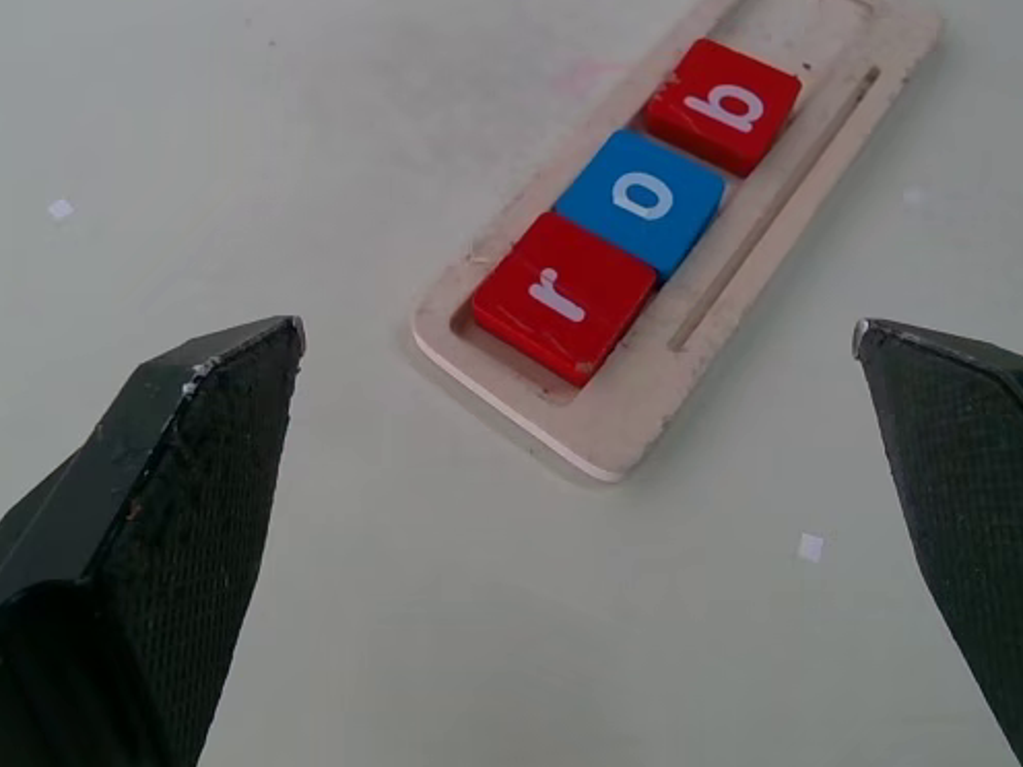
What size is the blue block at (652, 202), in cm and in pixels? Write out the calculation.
Real span ~ 3.1 cm
Edges: (591, 162), (699, 234)
Span in pixels = sqrt((699 - 591)**2 + (234 - 162)**2) = 130 px
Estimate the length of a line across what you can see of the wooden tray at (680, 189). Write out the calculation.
Real span ~ 6.0 cm
Edges: (584, 119), (781, 262)
Span in pixels = sqrt((781 - 584)**2 + (262 - 119)**2) = 243 px
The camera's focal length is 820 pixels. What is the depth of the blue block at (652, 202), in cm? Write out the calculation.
Depth = focal length * real span / span in pixels = 820 * 3.1 / 130 = 19.6 cm
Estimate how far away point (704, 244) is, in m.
0.190
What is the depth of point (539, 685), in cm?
14.5
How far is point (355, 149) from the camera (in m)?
0.205
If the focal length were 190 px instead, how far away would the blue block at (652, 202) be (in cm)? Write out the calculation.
Depth = focal length * real span / span in pixels = 190 * 3.1 / 130 = 4.5 cm
